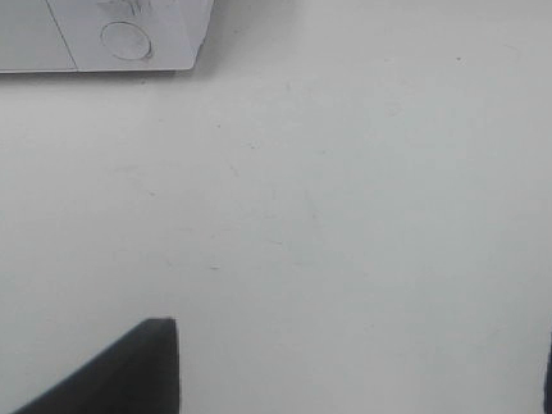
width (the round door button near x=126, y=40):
36 millimeters
